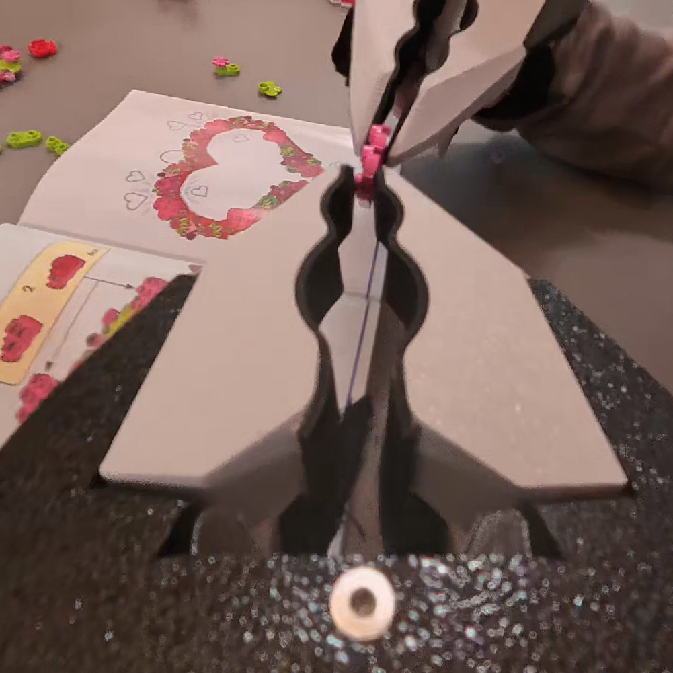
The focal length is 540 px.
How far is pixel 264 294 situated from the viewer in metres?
0.092

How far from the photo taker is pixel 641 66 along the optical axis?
259 mm

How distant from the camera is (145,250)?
0.246 metres

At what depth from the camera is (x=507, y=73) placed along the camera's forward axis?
0.164 meters

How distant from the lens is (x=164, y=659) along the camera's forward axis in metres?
0.053

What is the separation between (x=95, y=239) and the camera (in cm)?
24.7

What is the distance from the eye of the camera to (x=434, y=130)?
6.13 inches

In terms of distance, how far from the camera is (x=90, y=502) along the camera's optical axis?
6.8 cm

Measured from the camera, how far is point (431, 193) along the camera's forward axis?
0.288 metres

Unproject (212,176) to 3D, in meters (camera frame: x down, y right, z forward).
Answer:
(-0.085, -0.064, 0.270)
